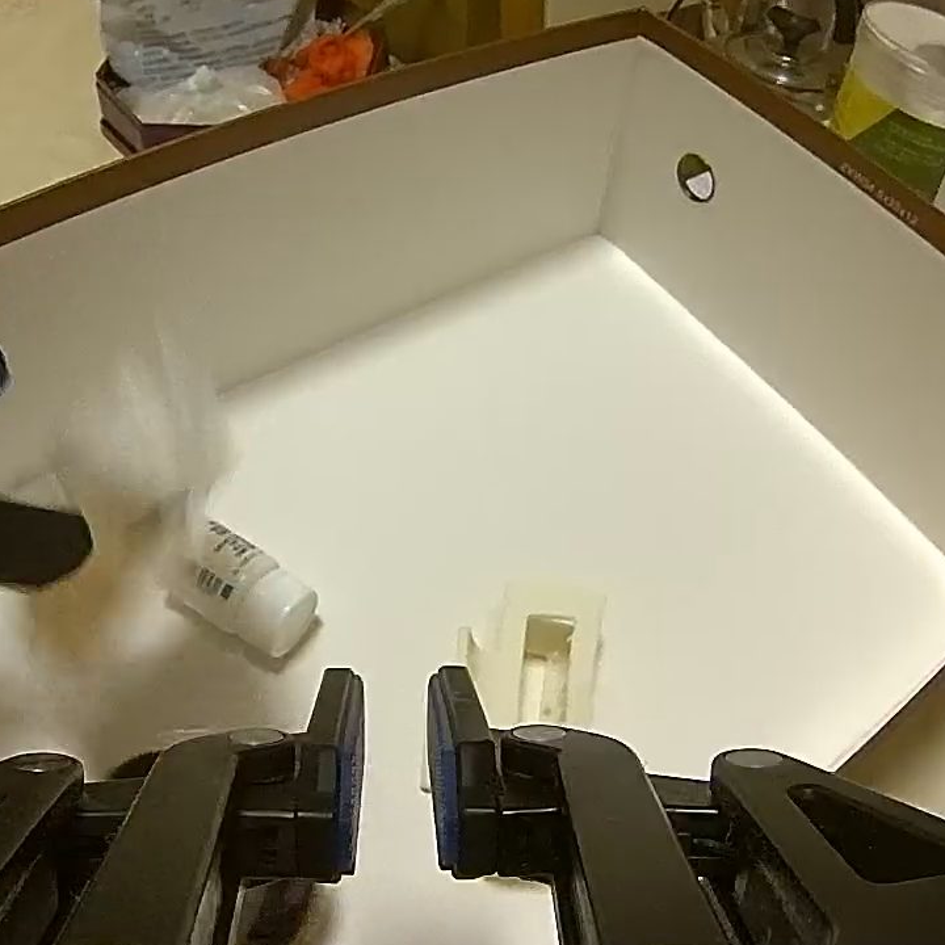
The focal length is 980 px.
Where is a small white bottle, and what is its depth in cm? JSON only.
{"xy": [230, 580], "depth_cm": 29.5}
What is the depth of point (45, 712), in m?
0.288
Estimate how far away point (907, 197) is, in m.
0.283
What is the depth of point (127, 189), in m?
0.283
